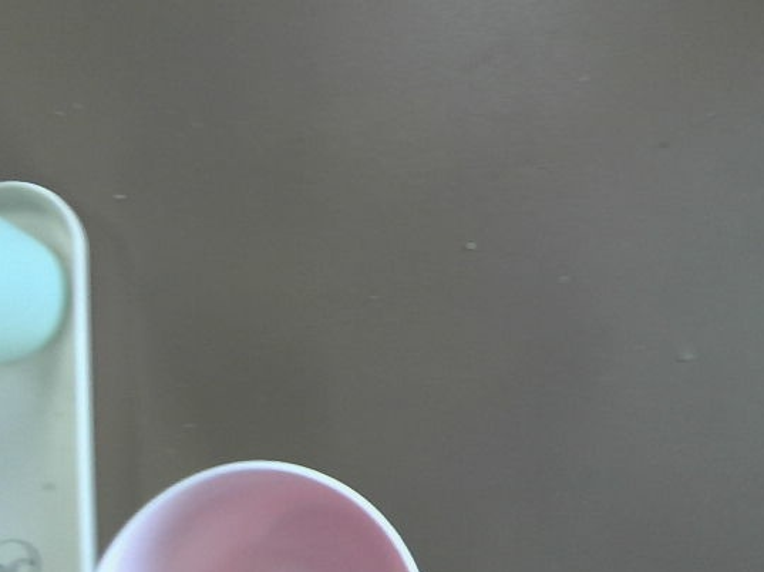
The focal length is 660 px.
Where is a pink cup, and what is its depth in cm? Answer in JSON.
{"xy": [248, 541], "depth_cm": 20.2}
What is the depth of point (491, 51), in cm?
29.7
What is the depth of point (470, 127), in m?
0.292
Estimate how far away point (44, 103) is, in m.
0.309
